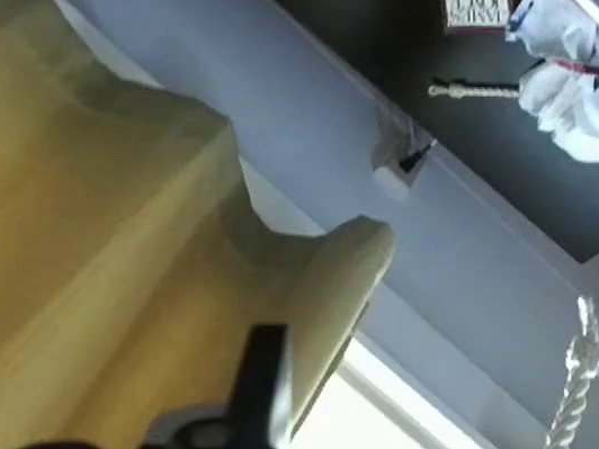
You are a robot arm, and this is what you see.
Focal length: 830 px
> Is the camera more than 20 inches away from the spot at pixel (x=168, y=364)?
Yep.
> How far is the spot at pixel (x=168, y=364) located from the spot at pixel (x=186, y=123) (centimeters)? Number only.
33.8
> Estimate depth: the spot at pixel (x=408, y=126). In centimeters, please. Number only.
166.9
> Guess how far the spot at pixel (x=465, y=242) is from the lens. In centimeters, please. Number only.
161.0
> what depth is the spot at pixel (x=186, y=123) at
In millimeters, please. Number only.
1177
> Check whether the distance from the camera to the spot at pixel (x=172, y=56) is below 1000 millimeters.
Nope.
